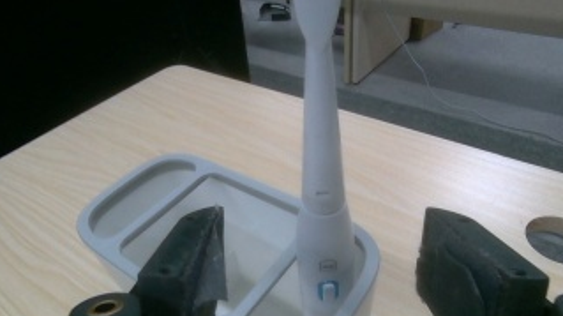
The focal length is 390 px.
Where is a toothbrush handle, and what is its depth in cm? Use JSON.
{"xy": [325, 235], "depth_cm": 13.9}
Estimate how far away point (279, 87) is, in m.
1.764
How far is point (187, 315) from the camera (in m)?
0.070
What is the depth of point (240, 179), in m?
0.211
